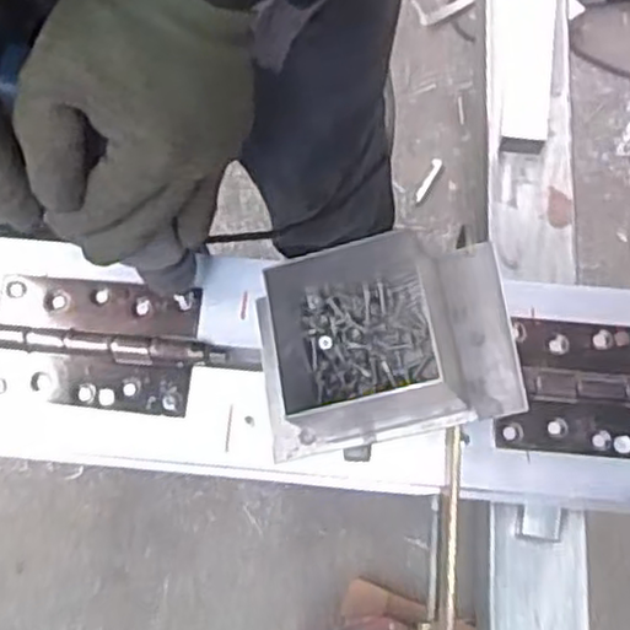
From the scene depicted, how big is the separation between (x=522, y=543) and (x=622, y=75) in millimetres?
945

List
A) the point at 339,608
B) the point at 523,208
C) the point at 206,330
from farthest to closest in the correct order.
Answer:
the point at 339,608 → the point at 523,208 → the point at 206,330

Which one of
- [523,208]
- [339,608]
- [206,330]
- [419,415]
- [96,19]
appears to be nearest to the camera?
[96,19]

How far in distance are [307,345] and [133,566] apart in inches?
28.44

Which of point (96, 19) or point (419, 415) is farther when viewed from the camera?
point (419, 415)

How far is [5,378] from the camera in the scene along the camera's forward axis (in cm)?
65.7

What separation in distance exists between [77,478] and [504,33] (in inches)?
32.22

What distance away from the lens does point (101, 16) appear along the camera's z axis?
39.4cm

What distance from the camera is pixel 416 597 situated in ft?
3.76

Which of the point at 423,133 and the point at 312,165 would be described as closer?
the point at 312,165

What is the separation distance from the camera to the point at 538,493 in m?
0.64

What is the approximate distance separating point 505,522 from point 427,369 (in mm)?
191

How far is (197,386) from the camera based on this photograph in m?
0.64

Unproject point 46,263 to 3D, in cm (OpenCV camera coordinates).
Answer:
(-20.1, -3.8, 67.4)

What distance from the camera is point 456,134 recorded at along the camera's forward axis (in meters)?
1.37

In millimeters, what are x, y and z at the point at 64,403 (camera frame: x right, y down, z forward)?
(-182, 65, 649)

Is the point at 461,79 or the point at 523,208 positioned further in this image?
the point at 461,79

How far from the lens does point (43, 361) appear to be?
0.66 metres

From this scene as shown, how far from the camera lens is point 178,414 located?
0.64 metres

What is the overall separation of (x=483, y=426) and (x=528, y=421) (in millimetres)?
32

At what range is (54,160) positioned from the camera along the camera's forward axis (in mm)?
410

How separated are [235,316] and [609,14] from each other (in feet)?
3.47

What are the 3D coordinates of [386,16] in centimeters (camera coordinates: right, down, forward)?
(4.9, -20.3, 60.5)
